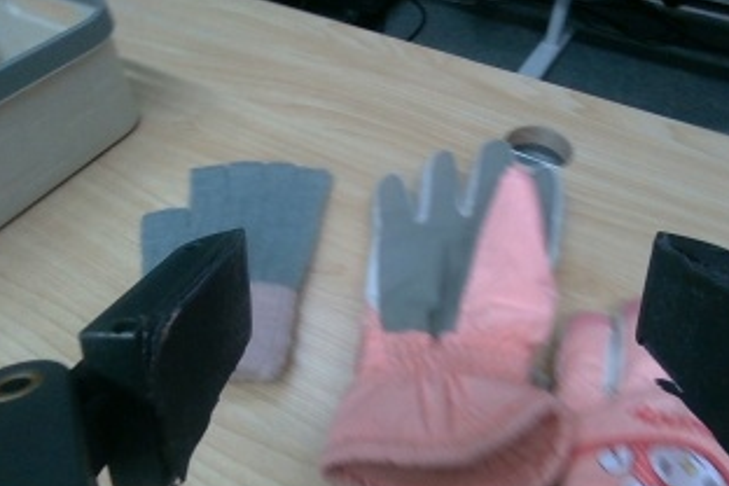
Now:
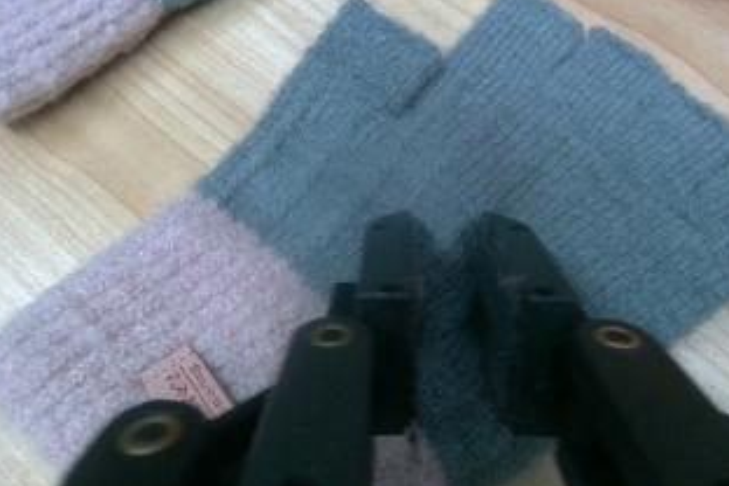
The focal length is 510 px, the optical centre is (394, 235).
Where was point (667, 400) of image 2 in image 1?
on the gripper
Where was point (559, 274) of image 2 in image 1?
on the gripper
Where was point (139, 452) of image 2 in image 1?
on the gripper
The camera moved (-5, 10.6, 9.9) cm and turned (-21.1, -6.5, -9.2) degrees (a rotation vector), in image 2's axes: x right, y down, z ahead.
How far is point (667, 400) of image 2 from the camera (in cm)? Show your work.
In image 1: it moves with the camera, so can't triangulate
Depth by eye ≈ 5.7 cm
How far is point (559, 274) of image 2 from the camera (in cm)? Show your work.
In image 1: it moves with the camera, so can't triangulate
Depth by eye ≈ 7.9 cm
